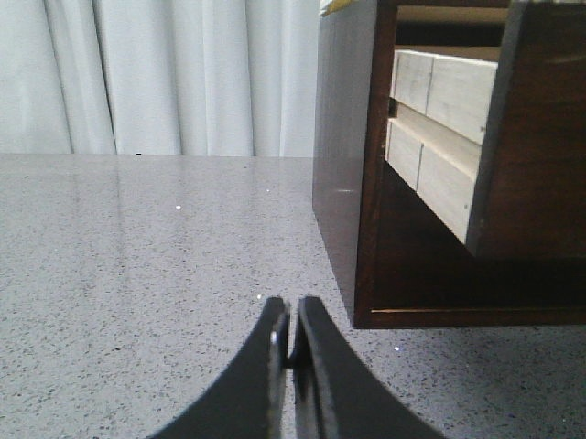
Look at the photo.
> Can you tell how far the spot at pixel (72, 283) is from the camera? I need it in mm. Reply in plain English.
Close to 352 mm.
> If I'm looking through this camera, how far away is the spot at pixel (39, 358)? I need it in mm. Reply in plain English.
It's about 269 mm away.
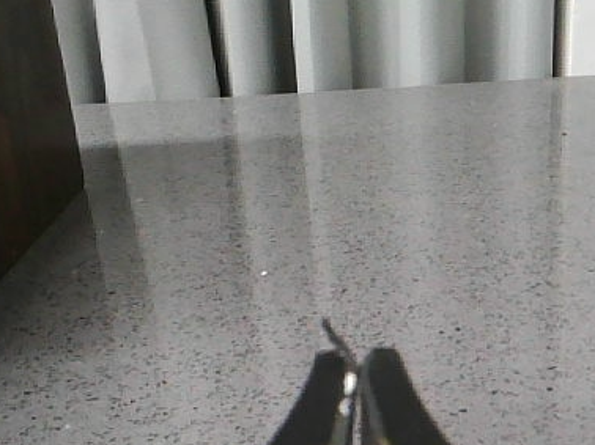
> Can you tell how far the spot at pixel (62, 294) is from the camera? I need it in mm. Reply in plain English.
Close to 388 mm.
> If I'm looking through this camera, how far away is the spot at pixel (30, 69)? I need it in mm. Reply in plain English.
It's about 447 mm away.
